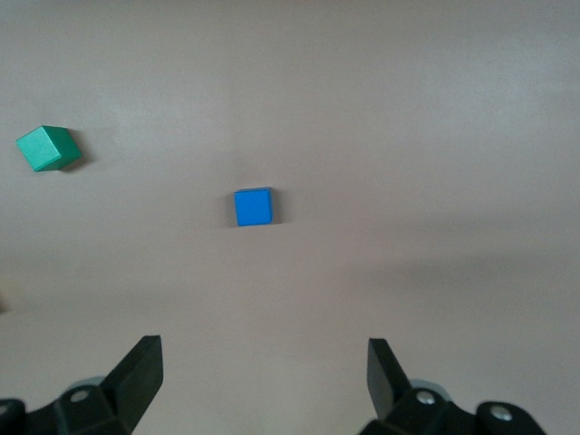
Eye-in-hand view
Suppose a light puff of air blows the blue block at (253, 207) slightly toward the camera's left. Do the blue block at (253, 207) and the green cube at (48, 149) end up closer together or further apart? closer together
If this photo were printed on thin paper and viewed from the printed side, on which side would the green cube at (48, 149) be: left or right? left
